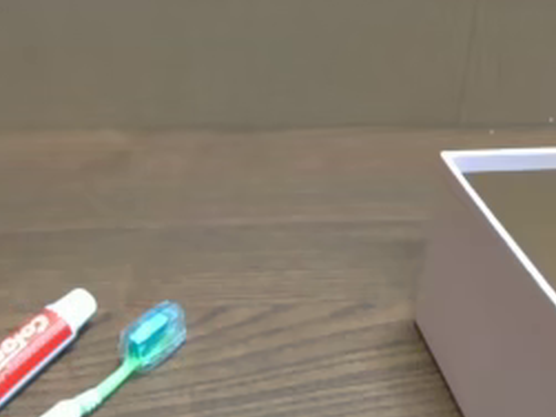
Estimate how far from the lens the spot at (273, 12) is. In centimeters, please. A rough figure will do. Approximately 57 centimetres
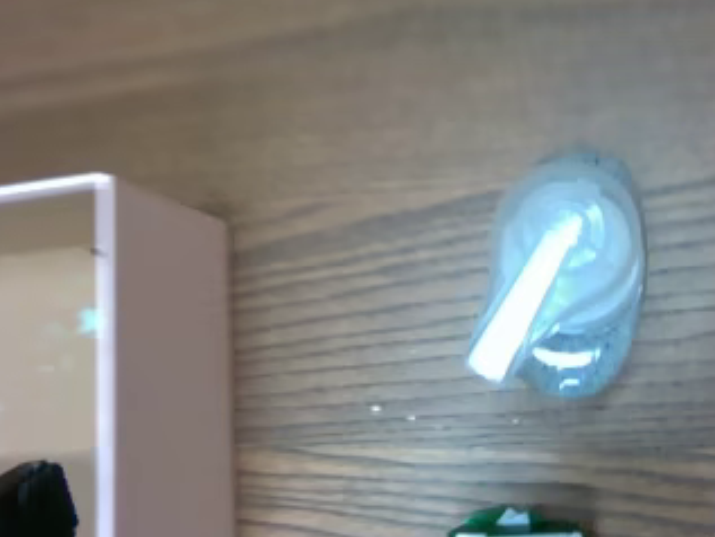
Estimate how far from the lens the spot at (574, 21) is. In centimeters, please. A rough figure will do. Approximately 34 centimetres
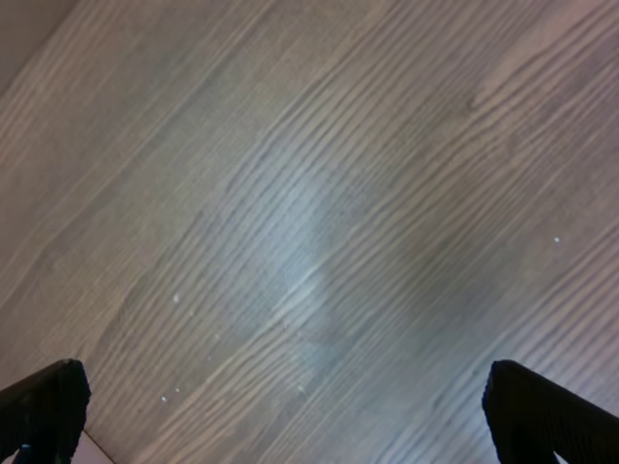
Estimate how far from the lens the spot at (270, 401) is. In centimeters, please. A rough figure will do. Approximately 41 centimetres
